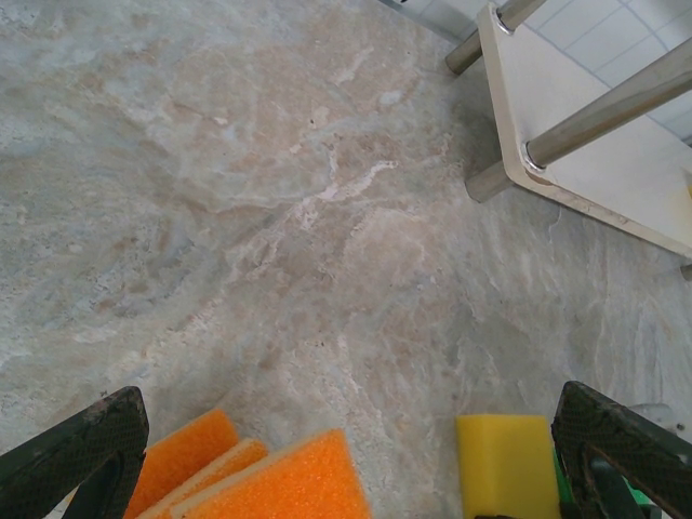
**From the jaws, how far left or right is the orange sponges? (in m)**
About 0.033 meters to the left.

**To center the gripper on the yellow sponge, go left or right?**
The answer is right.

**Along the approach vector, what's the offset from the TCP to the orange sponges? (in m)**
0.031 meters in the pointing direction.

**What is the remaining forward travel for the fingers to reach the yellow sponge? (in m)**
That'd be 0.114 meters.

